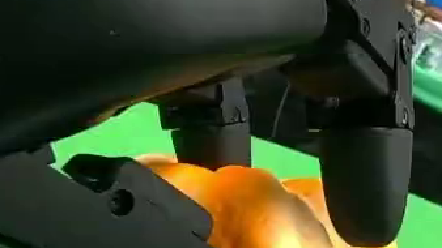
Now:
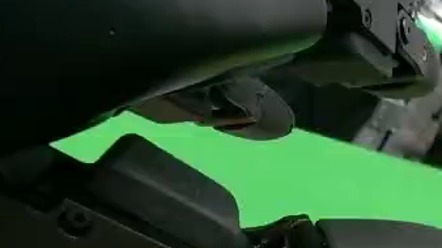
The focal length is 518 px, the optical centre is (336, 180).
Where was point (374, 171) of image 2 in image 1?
out of view
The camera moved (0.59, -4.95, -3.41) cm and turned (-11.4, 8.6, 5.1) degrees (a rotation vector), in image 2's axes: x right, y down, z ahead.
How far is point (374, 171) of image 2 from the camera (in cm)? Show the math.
In image 1: out of view, so can't triangulate
Depth ~ 56.4 cm
